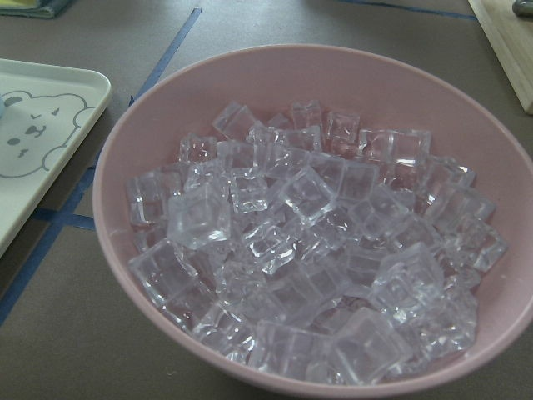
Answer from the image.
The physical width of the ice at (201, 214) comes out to 0.03 m.
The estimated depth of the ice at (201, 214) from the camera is 0.18 m.
